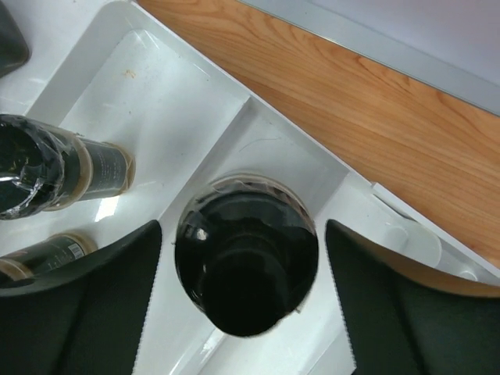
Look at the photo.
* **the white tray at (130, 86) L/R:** left
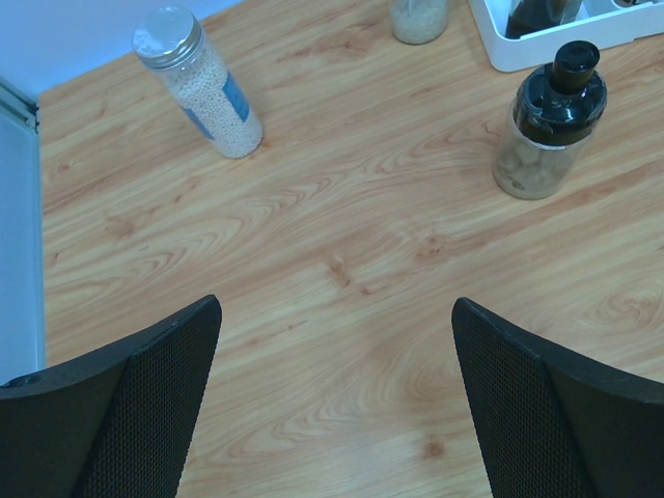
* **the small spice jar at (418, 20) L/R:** right
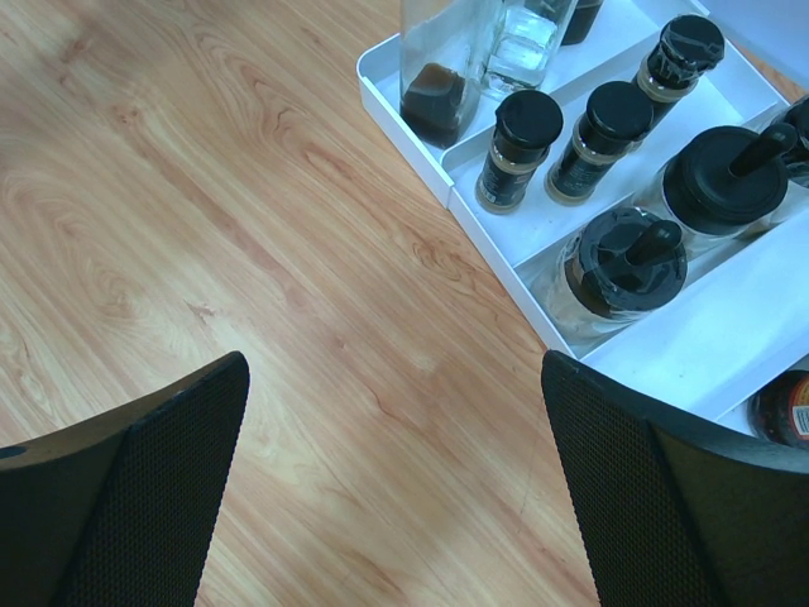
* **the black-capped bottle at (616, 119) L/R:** right
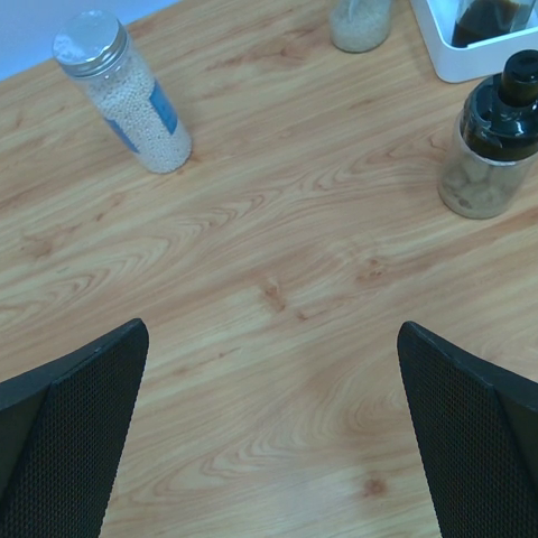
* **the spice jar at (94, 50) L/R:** left
